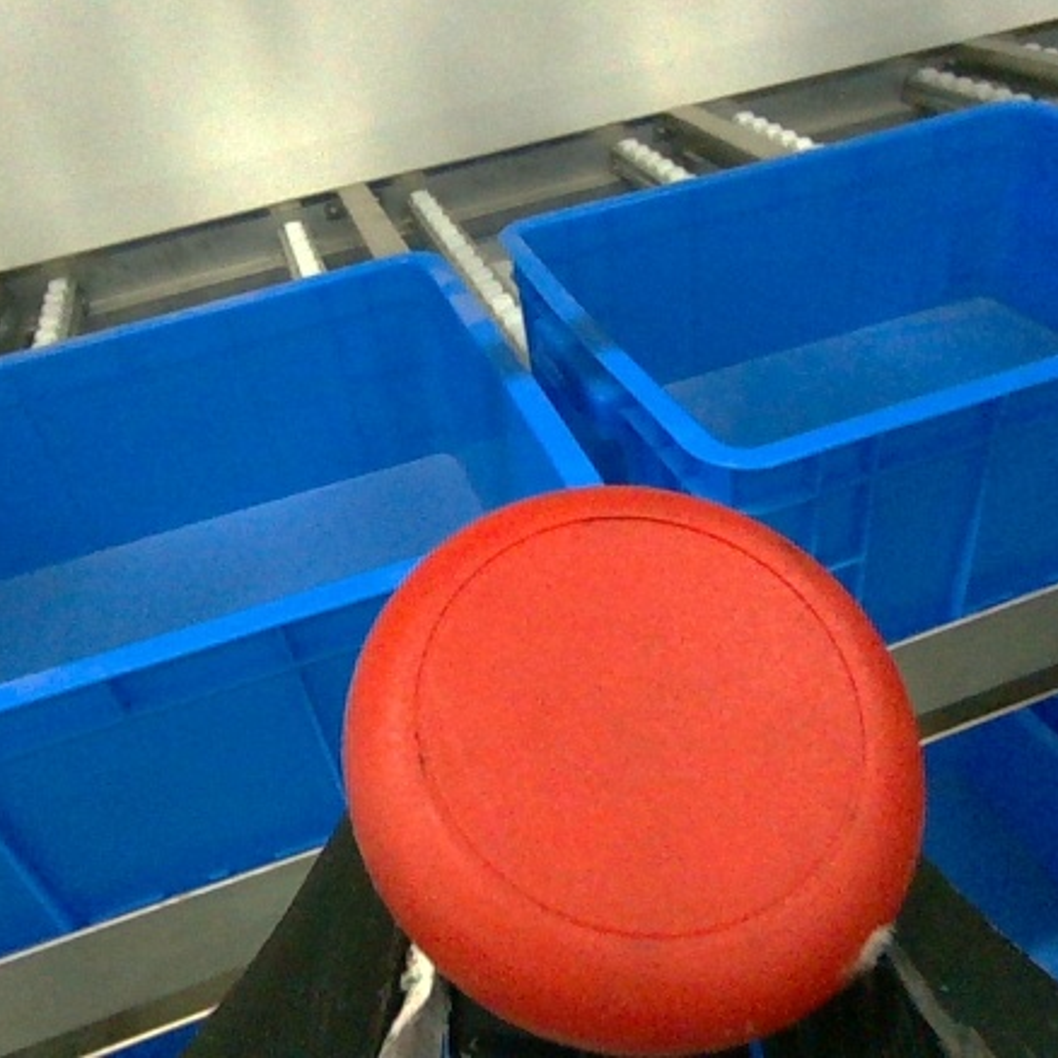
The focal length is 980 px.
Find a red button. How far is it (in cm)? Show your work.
Location: (636, 781)
Opposite edges: (344, 771), (923, 771)
Size in the image = 923 - 344 = 579 px
Real size ≈ 3.8 cm
Distance from the camera = focal length × real size / size in the image = 980 × 3.8 / 579 = 6.4 cm
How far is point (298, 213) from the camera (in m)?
1.209
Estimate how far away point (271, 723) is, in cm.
39.8
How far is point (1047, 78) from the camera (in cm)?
122.6
